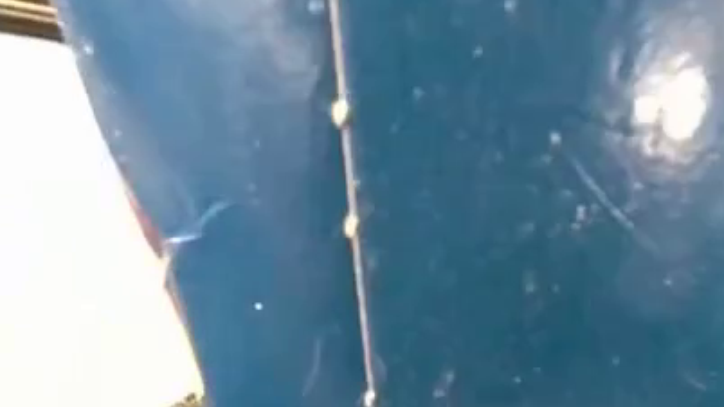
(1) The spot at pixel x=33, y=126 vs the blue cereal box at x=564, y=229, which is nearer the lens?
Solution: It looks like the blue cereal box at x=564, y=229 is nearer.
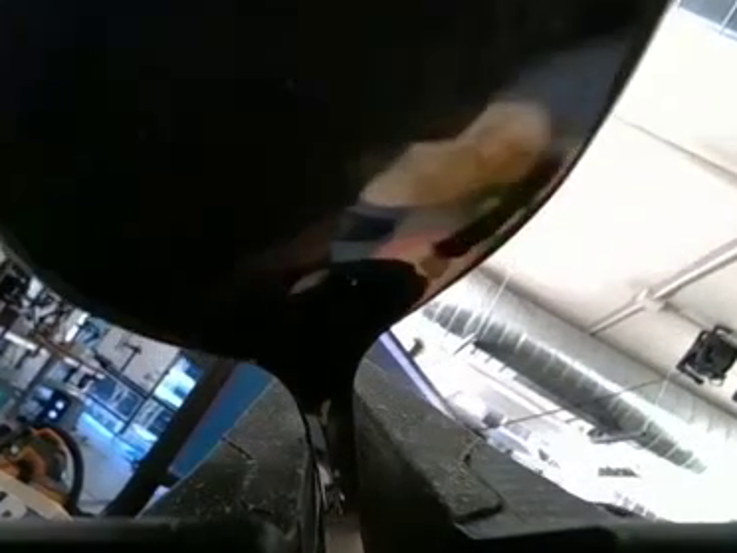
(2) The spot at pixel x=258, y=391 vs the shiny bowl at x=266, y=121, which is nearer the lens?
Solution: It looks like the shiny bowl at x=266, y=121 is nearer.
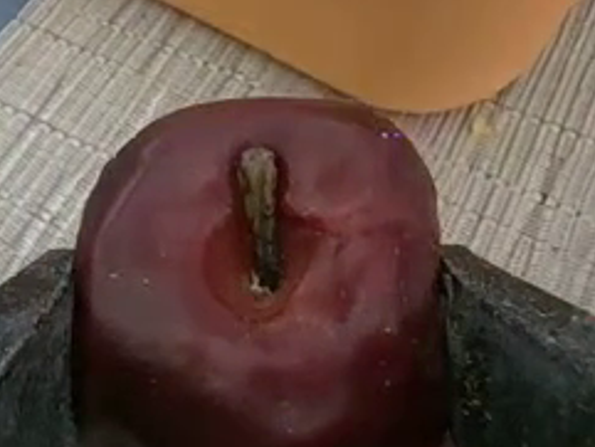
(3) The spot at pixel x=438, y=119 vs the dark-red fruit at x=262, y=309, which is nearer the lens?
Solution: It looks like the dark-red fruit at x=262, y=309 is nearer.
